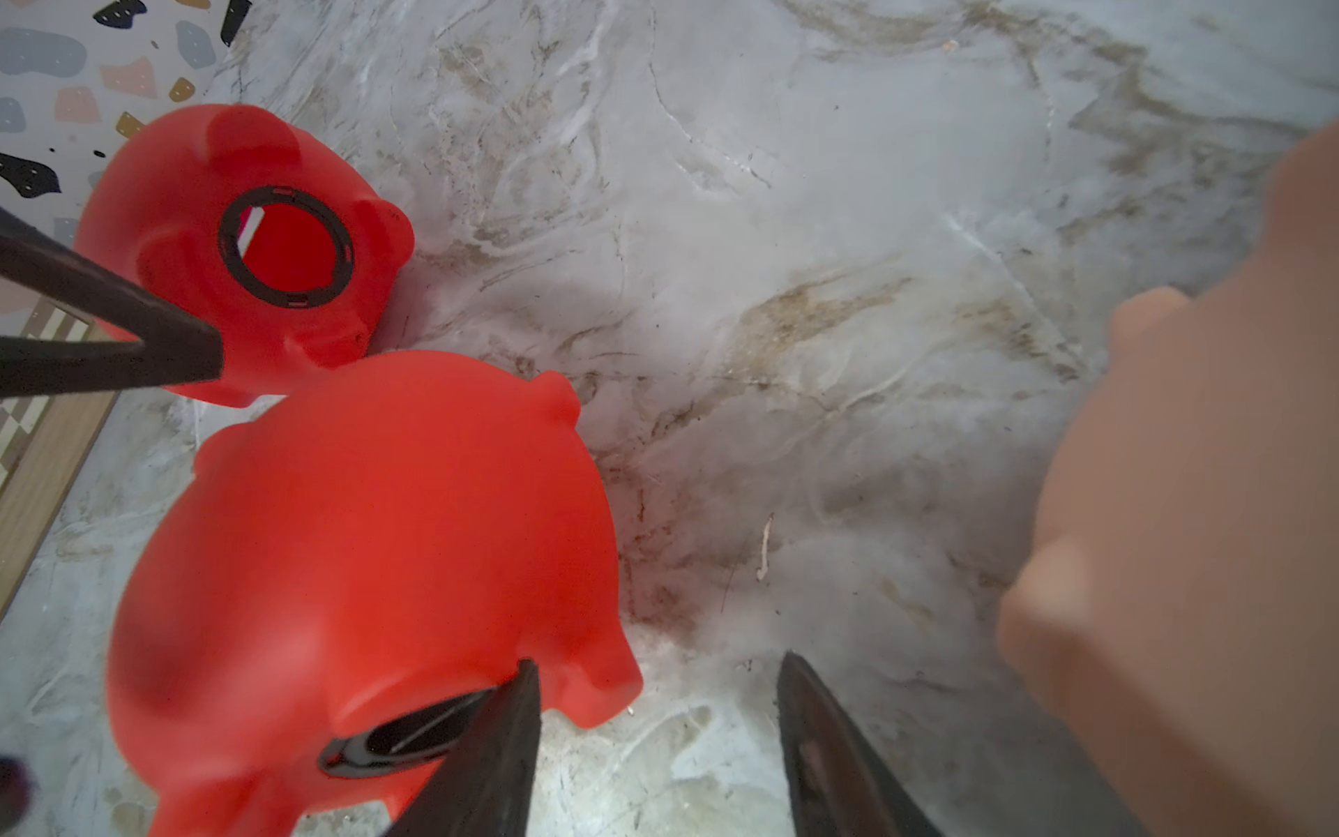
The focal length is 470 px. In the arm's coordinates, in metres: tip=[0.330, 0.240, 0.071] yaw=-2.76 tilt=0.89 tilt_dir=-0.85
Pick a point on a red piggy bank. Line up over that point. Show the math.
Red piggy bank: at (383, 550)
Spot straight below the gripper: (732, 656)
Gap right in the picture ≈ -0.041 m
Gap up in the picture ≈ 0.022 m
Picture right, in the arm's axes = (cos(yaw), sin(yaw)) = (cos(-2.76), sin(-2.76)) = (-0.928, -0.372)
Picture up, in the arm's axes = (-sin(yaw), cos(yaw)) = (0.372, -0.928)
Move = gap right × picture right + gap up × picture up = -0.041 × (-0.928, -0.372) + 0.022 × (0.372, -0.928) = (0.046, -0.005) m
New position = tip + move = (0.330, 0.240) + (0.046, -0.005) = (0.376, 0.235) m
Length of the move = √(0.046² + (-0.005)²) = 0.046 m
Lined up before moving (within 0.02 m)? 0.046 ≥ 0.02, so no
